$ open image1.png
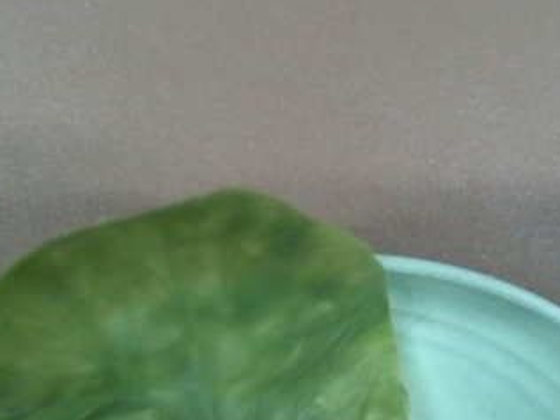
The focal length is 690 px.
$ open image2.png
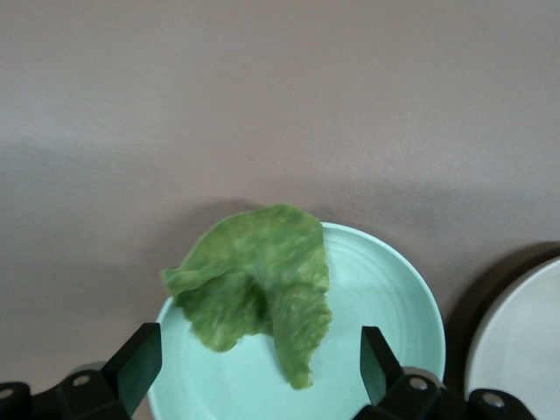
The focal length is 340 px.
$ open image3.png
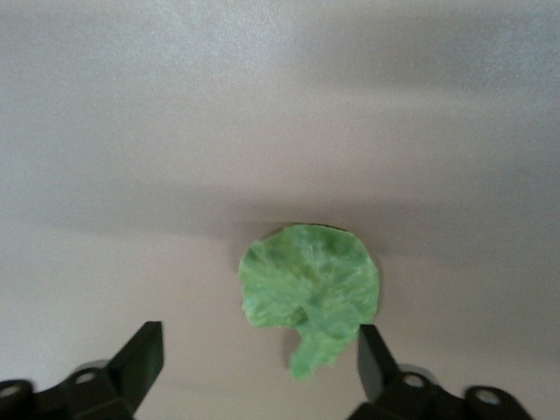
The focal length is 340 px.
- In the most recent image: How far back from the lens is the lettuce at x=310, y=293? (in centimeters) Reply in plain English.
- Maybe 24.5 cm.
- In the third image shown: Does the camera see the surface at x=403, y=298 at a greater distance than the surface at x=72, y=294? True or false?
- False.
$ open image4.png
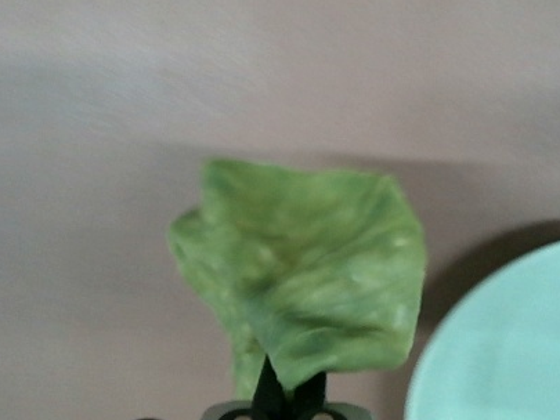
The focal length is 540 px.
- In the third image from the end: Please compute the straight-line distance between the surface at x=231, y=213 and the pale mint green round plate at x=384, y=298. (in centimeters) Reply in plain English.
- My estimate is 12.5 cm.
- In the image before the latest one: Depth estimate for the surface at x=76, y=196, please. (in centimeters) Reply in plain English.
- Its depth is about 24.4 cm.
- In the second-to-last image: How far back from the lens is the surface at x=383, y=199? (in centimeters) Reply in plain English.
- Estimated at 20.8 cm.
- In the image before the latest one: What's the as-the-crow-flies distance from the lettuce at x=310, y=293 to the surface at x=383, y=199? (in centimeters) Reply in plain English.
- My estimate is 8.7 cm.
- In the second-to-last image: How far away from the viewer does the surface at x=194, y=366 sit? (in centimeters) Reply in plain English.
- I'd estimate 30.6 cm.
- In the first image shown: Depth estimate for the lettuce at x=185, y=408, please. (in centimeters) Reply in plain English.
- Close to 14.5 cm.
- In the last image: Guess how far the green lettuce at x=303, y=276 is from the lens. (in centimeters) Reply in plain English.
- 16.9 cm.
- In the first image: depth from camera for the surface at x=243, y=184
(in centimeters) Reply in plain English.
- It's 16.5 cm away.
